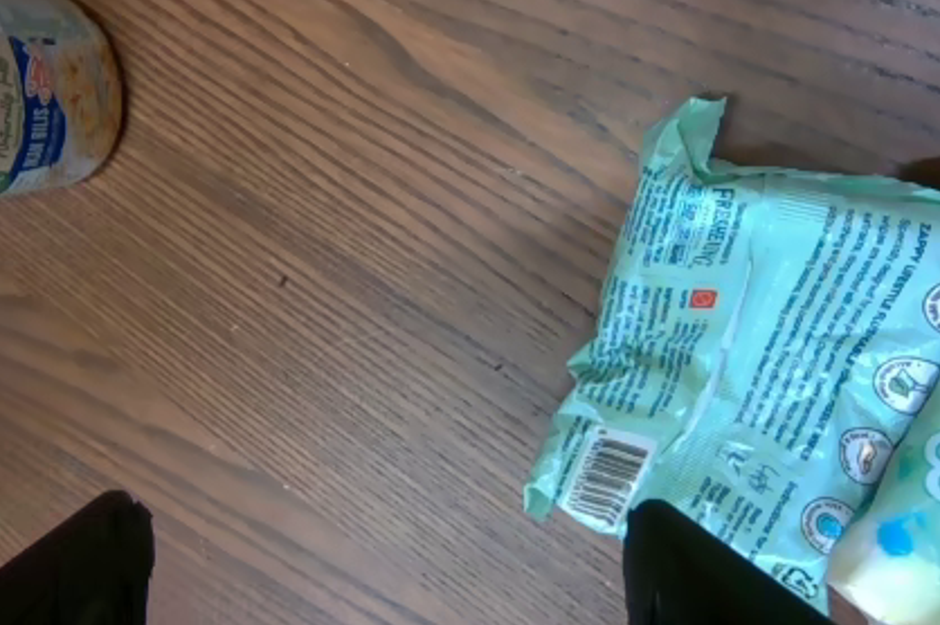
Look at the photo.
Q1. What lateral and vertical jog brings the TCP onto the line toward the pale green tissue pack at (797,282) (centimeters)? No need to be exact. Digits only. Count right and down as positive.
A1. (8, -1)

Q2. Would moving the gripper 10cm in its pointing direction leave it still before the pale green tissue pack at (797,282)? Reply YES or NO.
A2. NO

